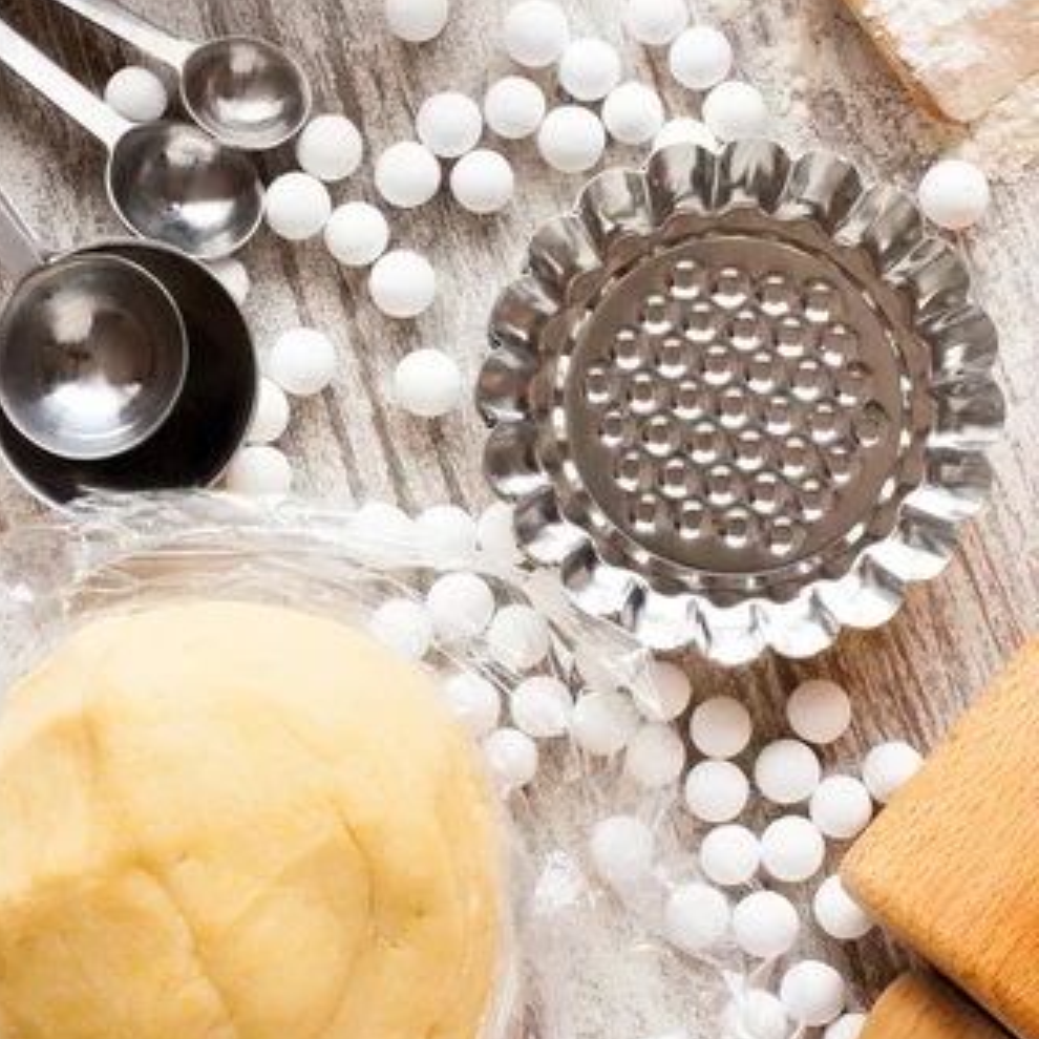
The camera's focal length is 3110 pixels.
Input: If you stretched a string from the fluted tart tin at column 738, row 398 straight to the yellow dough at column 237, row 917, how long would it be? Tell me briefly.
Output: Roughly 12.4 centimeters.
Input: Planning a pinch grasp on the fluted tart tin: how wide is it? Tell me briefly.
Output: That'd be about 8.6 centimeters.
